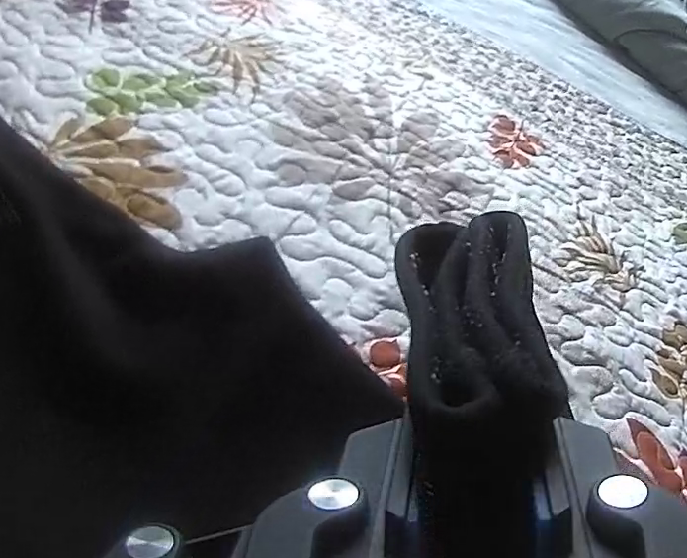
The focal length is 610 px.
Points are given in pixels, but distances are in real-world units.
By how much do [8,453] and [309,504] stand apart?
0.19 m

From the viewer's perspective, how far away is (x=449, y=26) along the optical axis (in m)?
0.68

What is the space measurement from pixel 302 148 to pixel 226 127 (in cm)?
5.5

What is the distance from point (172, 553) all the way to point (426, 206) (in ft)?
1.18

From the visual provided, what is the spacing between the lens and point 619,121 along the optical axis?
65.6cm

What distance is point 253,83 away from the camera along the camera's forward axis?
438mm

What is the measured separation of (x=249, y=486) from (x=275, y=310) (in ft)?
0.27

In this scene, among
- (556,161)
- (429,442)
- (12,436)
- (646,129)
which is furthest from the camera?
(646,129)

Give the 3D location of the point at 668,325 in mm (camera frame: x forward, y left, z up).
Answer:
(411, -243, -39)

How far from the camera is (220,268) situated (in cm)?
28.8

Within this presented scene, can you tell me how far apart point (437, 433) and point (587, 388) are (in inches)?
11.01

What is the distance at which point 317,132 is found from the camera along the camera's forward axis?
1.399 feet

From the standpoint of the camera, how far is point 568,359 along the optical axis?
351mm

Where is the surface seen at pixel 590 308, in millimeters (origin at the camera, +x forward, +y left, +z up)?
(392, -168, -22)

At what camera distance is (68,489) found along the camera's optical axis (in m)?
0.22

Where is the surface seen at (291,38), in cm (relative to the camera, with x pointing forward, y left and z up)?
(50.7, 5.2, 20.9)

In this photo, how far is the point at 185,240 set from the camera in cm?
32.4

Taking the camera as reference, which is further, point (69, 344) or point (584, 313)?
point (584, 313)

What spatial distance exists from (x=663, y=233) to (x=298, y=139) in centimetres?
34.6

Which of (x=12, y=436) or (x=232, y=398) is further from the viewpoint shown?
(x=232, y=398)

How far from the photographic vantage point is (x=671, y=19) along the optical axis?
31.89 inches

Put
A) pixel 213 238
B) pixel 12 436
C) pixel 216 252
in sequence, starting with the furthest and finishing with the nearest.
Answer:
pixel 213 238, pixel 216 252, pixel 12 436

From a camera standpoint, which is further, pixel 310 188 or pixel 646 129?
pixel 646 129
